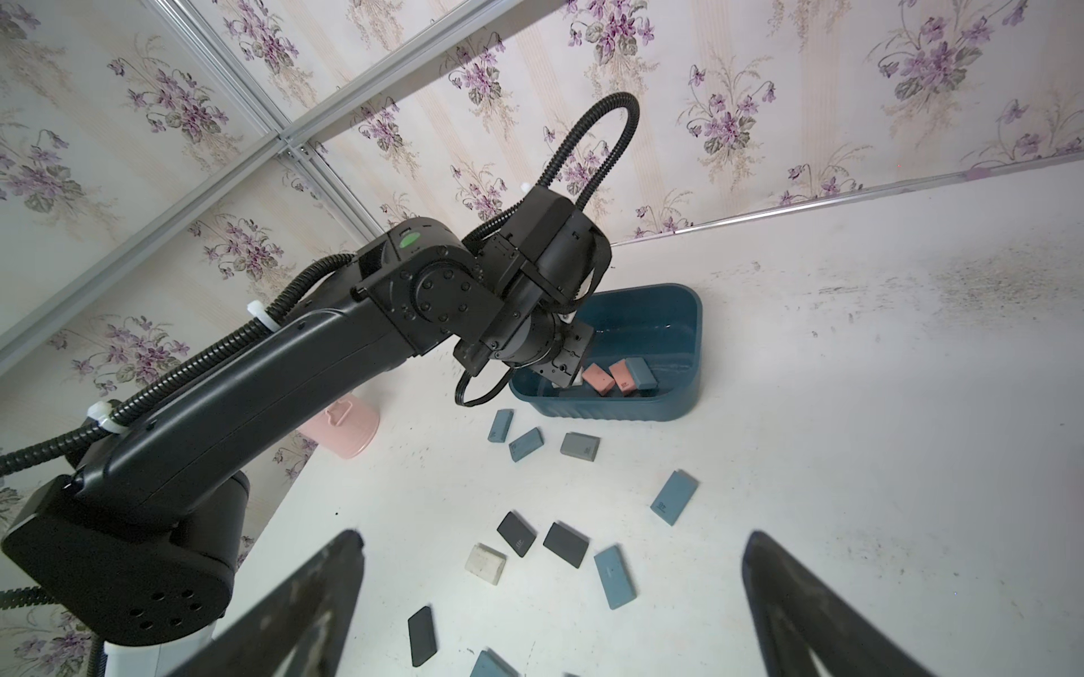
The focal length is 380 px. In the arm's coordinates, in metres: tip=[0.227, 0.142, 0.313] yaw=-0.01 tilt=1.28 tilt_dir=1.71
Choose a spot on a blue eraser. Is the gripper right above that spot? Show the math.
Blue eraser: pixel (679, 487)
Where the gripper would land: below the picture
Offset right in the picture: about 0.000 m
Offset up in the picture: about 0.141 m
Picture right, in the arm's axes = (cos(yaw), sin(yaw)) = (cos(-0.01), sin(-0.01)) = (1.000, -0.010)
Picture up, in the arm's axes = (-sin(yaw), cos(yaw)) = (0.010, 1.000)
Move = offset right * picture right + offset up * picture up = 0.000 * (1.000, -0.010) + 0.141 * (0.010, 1.000) = (0.001, 0.141) m
New position = tip + move = (0.227, 0.142) + (0.001, 0.141) = (0.228, 0.283) m
Distance to move = sqrt(0.001^2 + 0.141^2) = 0.141 m
Lined up (within 0.02 m)? 0.141 >= 0.02, so no
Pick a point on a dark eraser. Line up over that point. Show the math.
Dark eraser: pixel (423, 638)
Where the gripper would land: below the picture
Offset right in the picture: about -0.294 m
Offset up in the picture: about 0.040 m
Picture right, in the arm's axes = (cos(yaw), sin(yaw)) = (cos(-0.01), sin(-0.01)) = (1.000, -0.010)
Picture up, in the arm's axes = (-sin(yaw), cos(yaw)) = (0.010, 1.000)
Move = offset right * picture right + offset up * picture up = -0.294 * (1.000, -0.010) + 0.040 * (0.010, 1.000) = (-0.294, 0.043) m
New position = tip + move = (0.227, 0.142) + (-0.294, 0.043) = (-0.067, 0.185) m
Distance to move = sqrt((-0.294)^2 + 0.043^2) = 0.297 m
Lined up before the move (within 0.02 m)? 0.297 >= 0.02, so no
